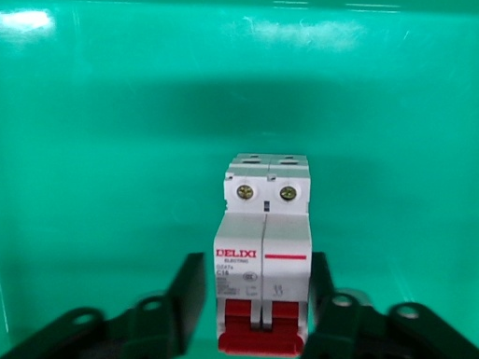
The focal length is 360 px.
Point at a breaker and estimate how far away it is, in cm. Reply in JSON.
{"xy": [261, 245], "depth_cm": 13.4}
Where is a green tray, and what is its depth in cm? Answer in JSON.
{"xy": [149, 56], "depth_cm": 17.9}
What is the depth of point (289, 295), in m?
0.14
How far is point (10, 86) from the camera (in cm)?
18.6
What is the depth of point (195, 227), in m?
0.20
